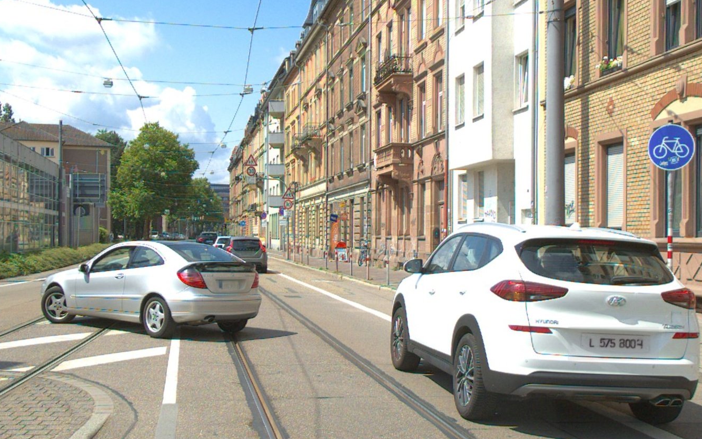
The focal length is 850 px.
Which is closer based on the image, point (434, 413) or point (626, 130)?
point (434, 413)

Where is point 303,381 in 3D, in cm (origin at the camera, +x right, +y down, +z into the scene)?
(-50, 163, 895)

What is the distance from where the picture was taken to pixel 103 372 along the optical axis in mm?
9230

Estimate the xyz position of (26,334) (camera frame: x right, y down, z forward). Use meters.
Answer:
(-4.89, 1.66, 12.53)

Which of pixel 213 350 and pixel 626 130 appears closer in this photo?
pixel 213 350

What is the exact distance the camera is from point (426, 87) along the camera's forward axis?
106ft

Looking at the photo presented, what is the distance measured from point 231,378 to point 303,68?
5809 cm

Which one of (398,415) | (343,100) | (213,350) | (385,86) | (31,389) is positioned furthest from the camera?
(343,100)

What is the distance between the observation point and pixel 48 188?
221 feet

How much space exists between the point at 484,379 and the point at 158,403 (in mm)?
2961

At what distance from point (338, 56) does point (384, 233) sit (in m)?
15.5

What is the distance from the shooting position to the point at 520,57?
23579mm

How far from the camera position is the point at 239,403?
7.85m

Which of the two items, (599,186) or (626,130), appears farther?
(599,186)

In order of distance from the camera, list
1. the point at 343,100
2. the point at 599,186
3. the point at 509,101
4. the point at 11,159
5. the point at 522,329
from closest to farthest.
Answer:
the point at 522,329 → the point at 599,186 → the point at 509,101 → the point at 343,100 → the point at 11,159

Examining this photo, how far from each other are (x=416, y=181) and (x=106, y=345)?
75.1 feet

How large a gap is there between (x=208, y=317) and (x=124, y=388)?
3.80m

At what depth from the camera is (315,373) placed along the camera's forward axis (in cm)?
946

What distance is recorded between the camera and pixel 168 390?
327 inches

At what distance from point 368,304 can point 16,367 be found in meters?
10.8

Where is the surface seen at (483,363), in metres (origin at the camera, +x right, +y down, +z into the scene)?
(1.09, 1.13, 7.03)

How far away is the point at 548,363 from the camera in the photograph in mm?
6358

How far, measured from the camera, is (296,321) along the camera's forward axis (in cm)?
1529
